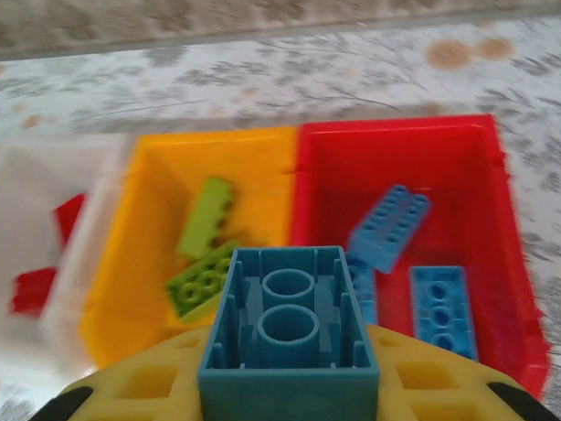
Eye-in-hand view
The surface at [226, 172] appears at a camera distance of 27.9 centimeters.
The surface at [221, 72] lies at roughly 38.6 centimeters from the camera.
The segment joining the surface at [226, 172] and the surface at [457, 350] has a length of 19.8 centimeters.
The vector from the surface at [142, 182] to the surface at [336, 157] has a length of 13.7 centimeters.
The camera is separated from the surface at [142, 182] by 25.1 centimeters.
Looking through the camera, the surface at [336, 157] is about 24.8 centimeters away.
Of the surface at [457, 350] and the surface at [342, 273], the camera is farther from the surface at [457, 350].
